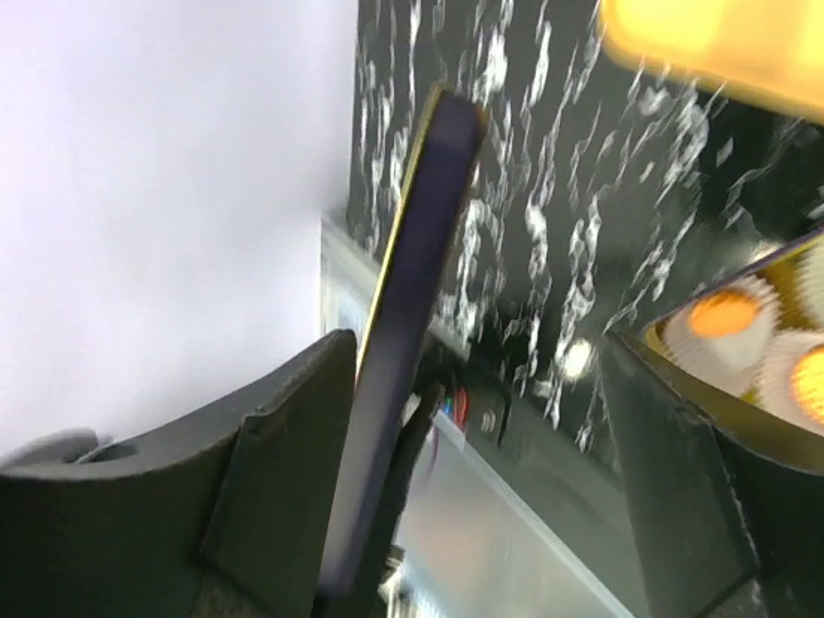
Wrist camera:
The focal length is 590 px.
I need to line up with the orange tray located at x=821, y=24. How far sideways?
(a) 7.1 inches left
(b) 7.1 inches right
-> b
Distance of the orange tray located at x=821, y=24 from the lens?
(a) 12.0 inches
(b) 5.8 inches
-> a
